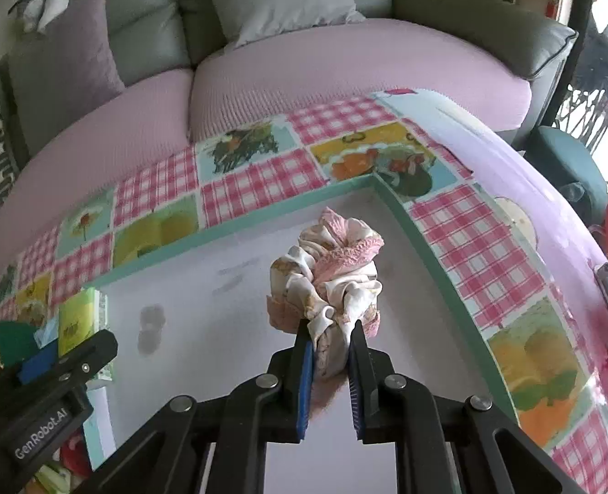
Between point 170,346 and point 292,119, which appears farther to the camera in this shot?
point 292,119

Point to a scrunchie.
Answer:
(329, 283)

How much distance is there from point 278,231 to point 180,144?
297mm

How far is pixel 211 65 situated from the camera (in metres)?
0.576

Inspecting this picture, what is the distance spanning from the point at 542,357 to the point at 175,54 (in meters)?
1.030

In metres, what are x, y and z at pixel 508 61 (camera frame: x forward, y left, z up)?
(0.444, -0.495, 0.473)

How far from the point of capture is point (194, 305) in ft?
0.688

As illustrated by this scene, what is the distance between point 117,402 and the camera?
6.73 inches

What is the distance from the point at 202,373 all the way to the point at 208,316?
45mm

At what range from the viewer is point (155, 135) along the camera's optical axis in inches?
16.28

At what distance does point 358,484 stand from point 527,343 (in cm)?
15.4

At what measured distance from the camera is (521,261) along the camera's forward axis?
0.180 meters

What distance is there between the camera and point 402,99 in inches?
13.29

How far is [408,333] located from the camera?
172 millimetres

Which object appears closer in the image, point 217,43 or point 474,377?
point 474,377

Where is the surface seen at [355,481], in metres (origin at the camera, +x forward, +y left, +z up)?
(0.127, -0.028, -0.145)

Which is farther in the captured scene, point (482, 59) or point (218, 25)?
point (218, 25)

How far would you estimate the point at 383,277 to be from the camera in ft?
0.644
